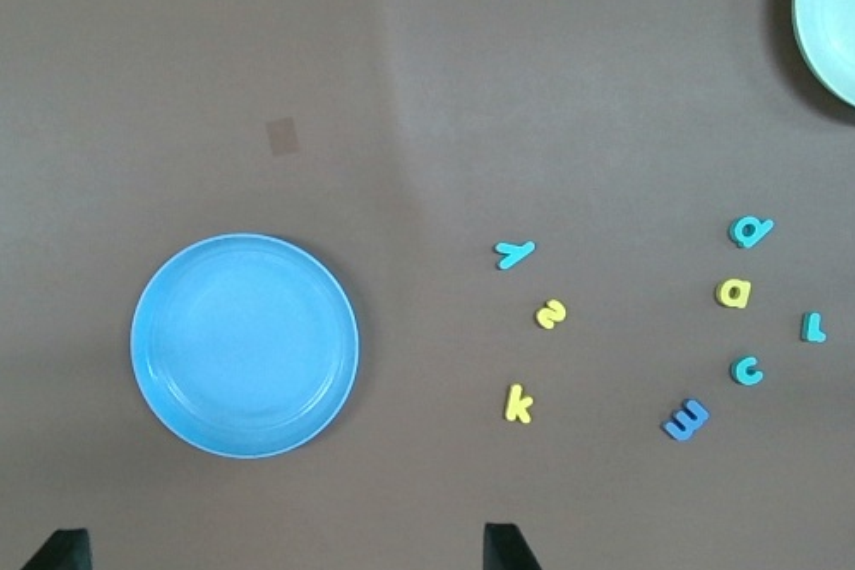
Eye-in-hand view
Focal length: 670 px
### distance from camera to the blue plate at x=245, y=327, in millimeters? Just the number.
593

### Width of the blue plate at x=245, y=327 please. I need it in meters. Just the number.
0.197

